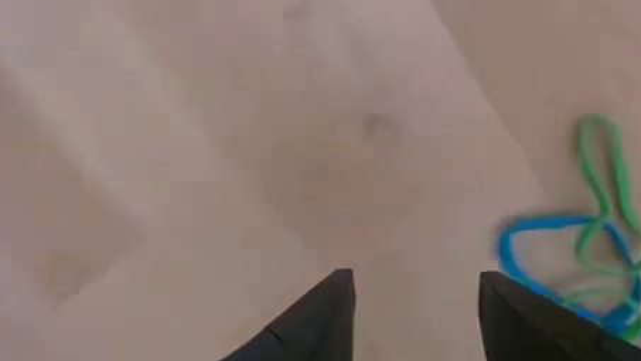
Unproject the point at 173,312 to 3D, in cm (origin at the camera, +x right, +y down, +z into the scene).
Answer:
(-5.9, 5.4, 19.2)

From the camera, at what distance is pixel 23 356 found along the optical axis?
19.6 centimetres

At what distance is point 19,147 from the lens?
0.605ft

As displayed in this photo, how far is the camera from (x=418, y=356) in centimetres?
19.1

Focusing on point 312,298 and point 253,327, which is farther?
point 253,327

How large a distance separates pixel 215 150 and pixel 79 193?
0.054 metres

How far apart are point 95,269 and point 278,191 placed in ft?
0.259

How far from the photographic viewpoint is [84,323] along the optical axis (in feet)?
0.634

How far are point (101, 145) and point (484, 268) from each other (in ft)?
0.522

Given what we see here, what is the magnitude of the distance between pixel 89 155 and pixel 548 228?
0.184m

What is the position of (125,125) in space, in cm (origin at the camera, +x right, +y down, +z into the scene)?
(-7.2, -2.0, 18.2)

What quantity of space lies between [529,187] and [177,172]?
14.0cm

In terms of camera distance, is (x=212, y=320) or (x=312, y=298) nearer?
(x=312, y=298)

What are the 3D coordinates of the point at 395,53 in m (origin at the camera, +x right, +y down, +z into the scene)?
(0.029, -0.048, 0.175)

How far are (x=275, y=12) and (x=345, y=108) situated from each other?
43 millimetres

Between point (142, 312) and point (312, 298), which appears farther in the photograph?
point (142, 312)

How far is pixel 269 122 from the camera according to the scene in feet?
0.591

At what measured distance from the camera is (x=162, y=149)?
0.600 ft

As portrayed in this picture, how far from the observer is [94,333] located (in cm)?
19.4

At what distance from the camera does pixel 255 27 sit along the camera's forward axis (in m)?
0.176

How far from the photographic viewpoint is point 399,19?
17.3 centimetres
